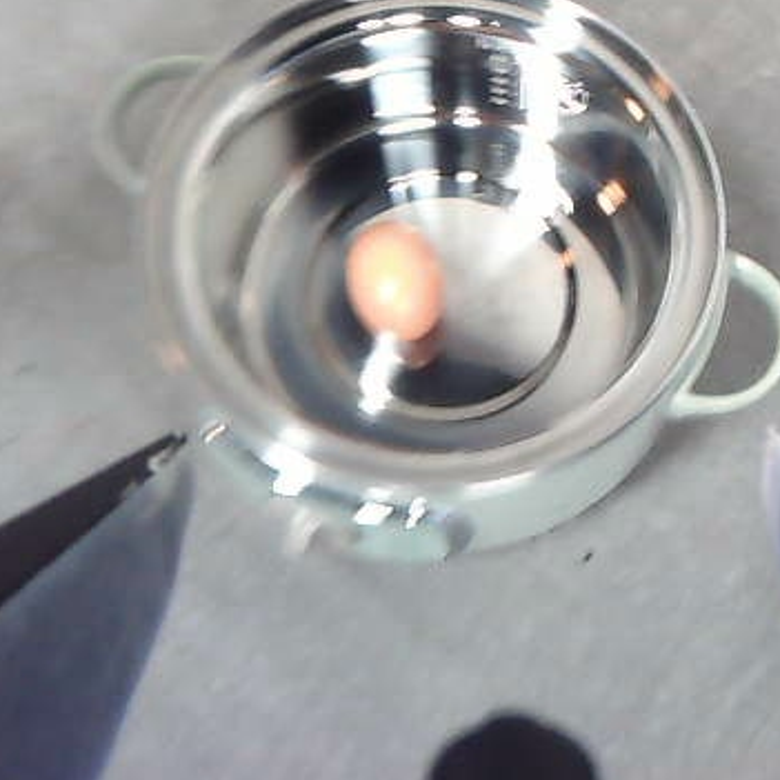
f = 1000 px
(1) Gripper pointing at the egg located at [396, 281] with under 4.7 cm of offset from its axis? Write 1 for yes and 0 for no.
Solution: 0
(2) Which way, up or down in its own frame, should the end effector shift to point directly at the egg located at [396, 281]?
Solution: down
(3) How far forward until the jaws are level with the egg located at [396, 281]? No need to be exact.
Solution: roughly 29 cm
